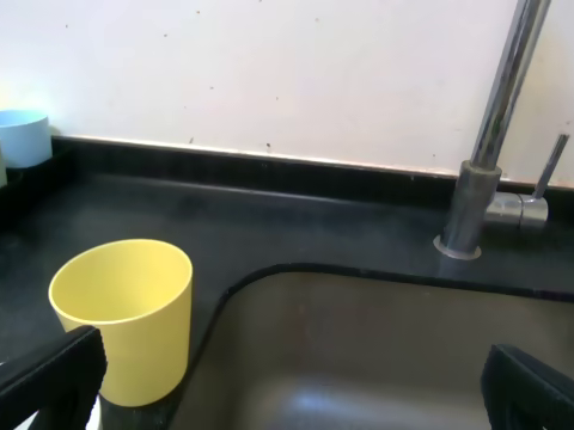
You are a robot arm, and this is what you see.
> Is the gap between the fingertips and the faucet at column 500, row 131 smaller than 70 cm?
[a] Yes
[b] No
a
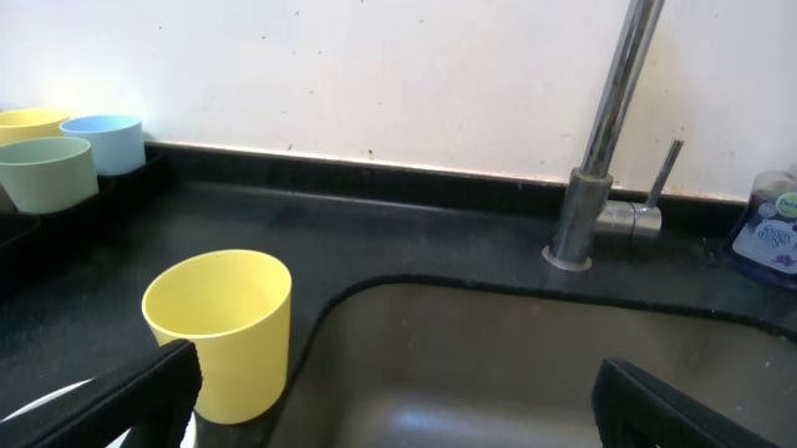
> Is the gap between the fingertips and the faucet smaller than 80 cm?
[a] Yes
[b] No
a
